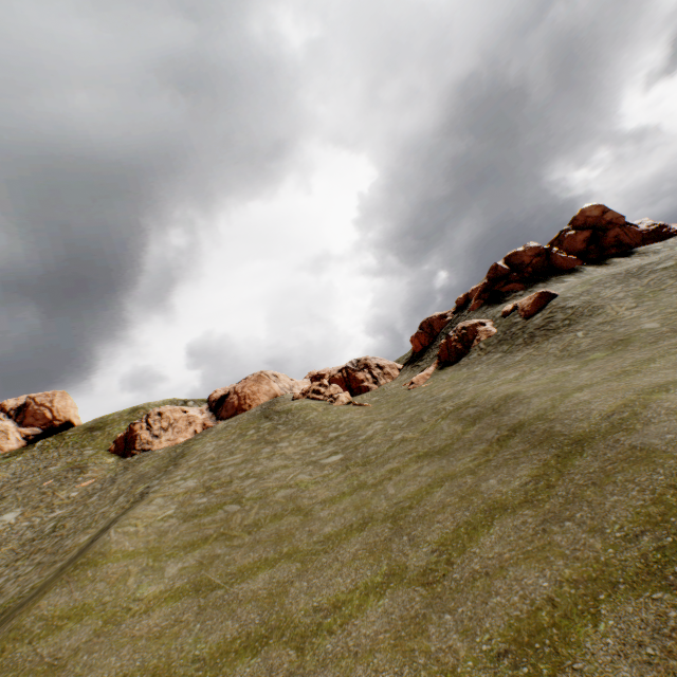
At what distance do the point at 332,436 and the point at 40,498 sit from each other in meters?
32.3

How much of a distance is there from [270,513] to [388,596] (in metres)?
8.34

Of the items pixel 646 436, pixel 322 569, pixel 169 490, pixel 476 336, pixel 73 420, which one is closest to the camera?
pixel 646 436

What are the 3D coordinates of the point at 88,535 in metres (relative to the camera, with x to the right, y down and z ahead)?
(-15.30, 12.07, 20.70)

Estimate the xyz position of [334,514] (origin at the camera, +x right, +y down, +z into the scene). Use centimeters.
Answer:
(-14, 667, 1282)

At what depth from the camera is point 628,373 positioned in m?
12.2

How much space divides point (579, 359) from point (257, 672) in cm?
1779

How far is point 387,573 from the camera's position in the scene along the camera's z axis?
330 inches

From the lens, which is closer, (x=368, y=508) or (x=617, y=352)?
(x=368, y=508)

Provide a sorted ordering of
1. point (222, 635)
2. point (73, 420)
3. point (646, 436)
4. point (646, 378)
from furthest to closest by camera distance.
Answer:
point (73, 420)
point (646, 378)
point (222, 635)
point (646, 436)

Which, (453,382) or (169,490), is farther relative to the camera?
(453,382)

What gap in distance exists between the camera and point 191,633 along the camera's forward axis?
8883 millimetres

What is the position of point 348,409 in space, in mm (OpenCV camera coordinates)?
(907, 6443, 30547)

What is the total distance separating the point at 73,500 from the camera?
32344 mm

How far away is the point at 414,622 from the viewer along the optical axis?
6.64 meters

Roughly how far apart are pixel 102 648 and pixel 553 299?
30.8m

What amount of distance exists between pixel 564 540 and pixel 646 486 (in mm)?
1855

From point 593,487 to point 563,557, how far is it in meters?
1.89

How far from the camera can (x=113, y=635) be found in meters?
9.52

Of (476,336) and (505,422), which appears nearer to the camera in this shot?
(505,422)

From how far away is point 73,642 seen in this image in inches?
380

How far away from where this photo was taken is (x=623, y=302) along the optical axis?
2062 centimetres

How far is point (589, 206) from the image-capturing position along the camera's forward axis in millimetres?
39625
